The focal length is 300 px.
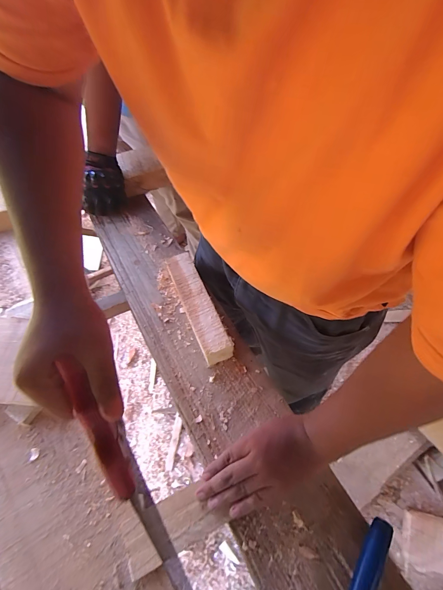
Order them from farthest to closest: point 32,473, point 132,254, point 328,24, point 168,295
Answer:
point 132,254 > point 168,295 > point 32,473 > point 328,24

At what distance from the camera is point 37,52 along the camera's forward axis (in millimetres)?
255

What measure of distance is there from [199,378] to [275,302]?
0.179m

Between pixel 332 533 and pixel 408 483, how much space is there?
79.7 cm

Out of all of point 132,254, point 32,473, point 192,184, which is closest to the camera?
point 192,184

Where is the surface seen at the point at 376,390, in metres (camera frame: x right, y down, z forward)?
(0.152, 0.094, 0.295)

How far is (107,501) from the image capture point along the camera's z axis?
1.348 feet

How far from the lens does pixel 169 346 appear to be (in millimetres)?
542

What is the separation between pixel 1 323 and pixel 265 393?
48.4cm

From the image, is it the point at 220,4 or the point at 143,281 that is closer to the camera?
the point at 220,4

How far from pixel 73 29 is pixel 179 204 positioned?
2.590ft

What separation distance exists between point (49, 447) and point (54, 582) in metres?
0.159

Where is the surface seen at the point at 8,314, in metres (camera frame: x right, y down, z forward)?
(-0.407, 0.037, 0.573)

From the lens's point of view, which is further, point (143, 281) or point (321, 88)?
point (143, 281)

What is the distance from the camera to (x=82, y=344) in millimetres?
253

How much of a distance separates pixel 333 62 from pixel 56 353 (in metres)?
0.260

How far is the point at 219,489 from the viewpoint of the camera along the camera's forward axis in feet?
1.277

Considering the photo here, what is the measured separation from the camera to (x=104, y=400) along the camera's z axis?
249 millimetres

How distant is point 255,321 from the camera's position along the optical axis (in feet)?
1.836

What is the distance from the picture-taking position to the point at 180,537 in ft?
1.240

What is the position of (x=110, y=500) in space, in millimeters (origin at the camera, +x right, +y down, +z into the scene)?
(-152, 281, 411)

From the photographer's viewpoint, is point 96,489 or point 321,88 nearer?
point 321,88

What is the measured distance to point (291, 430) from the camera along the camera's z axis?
39.5 cm
